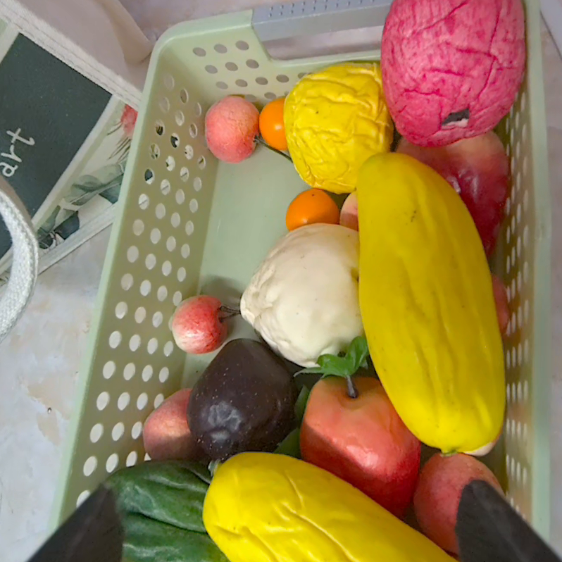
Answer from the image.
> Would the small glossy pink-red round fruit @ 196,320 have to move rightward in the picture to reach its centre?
Yes.
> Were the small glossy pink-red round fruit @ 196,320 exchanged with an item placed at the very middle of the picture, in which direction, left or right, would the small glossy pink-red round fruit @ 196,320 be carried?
Right.
